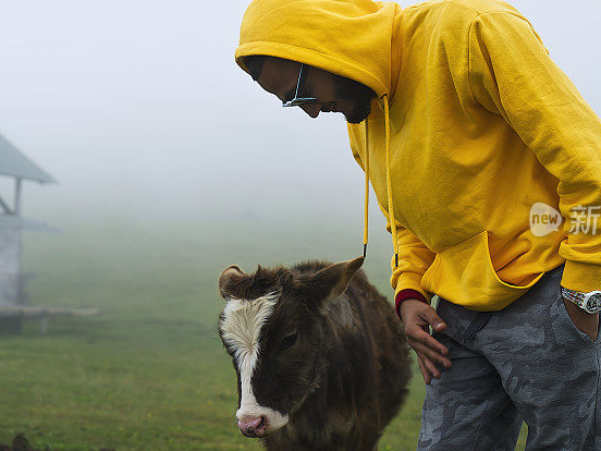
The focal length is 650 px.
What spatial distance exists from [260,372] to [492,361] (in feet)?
3.45

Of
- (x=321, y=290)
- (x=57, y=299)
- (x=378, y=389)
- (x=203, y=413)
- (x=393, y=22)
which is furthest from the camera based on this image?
(x=57, y=299)

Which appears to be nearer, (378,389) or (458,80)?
(458,80)

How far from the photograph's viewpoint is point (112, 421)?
8.21m

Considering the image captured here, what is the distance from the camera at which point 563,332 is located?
1.87 meters

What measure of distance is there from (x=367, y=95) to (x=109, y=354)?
48.6 feet

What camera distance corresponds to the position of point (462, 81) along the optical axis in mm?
1822

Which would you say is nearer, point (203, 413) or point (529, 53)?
point (529, 53)

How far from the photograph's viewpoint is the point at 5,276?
19375mm

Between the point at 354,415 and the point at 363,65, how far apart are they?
206cm

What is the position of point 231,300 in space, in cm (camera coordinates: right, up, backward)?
(-31, -33, -294)

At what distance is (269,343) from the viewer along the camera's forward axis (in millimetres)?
2819

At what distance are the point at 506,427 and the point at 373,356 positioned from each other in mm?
1499

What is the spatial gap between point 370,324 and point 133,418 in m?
5.57

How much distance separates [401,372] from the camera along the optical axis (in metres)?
4.33

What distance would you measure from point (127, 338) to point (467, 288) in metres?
16.6

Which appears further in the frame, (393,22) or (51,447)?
(51,447)

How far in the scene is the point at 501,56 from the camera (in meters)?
1.74

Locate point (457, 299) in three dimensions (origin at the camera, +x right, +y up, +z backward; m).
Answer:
(0.51, -0.24, -2.08)

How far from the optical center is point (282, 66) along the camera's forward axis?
2.14m

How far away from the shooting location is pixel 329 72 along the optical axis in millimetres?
2075

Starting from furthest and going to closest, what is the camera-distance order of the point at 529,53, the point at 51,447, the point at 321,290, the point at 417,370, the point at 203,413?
the point at 417,370, the point at 203,413, the point at 51,447, the point at 321,290, the point at 529,53

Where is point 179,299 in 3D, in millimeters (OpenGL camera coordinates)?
(-3719, -2257, -20347)
